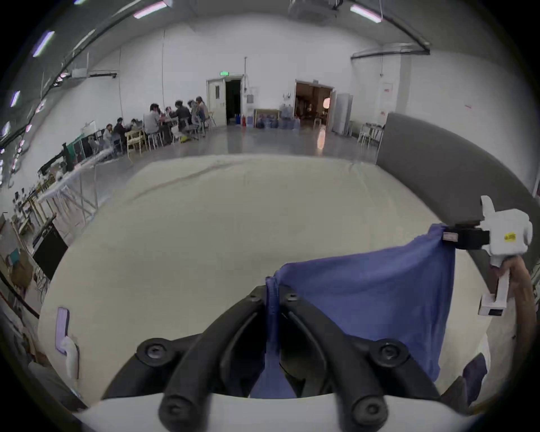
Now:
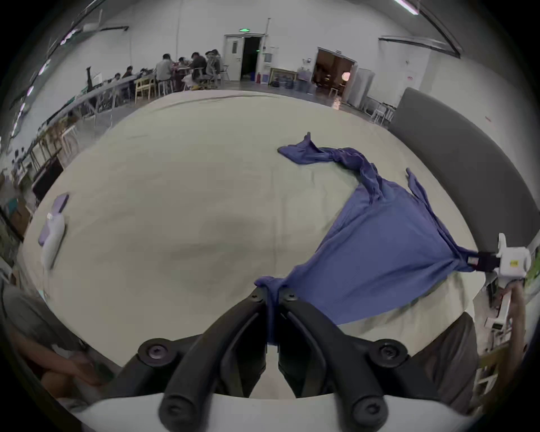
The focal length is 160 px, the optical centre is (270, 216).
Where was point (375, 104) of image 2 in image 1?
[359, 126]
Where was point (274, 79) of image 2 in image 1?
[259, 120]
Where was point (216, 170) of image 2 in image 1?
[185, 322]
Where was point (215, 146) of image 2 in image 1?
[182, 282]
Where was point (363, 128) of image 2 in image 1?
[351, 182]
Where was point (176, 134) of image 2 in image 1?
[146, 253]
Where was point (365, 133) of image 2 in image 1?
[353, 190]
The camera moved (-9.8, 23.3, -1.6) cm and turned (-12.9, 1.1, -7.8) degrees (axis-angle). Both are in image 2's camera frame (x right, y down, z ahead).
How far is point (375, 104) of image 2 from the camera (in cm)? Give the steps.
In image 1: (359, 126)
Lens distortion: too large to triangulate
Depth by eye ~ 447.0 cm
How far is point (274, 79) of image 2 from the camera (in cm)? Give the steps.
In image 1: (259, 120)
Lens distortion: too large to triangulate
Depth by eye ~ 439.0 cm
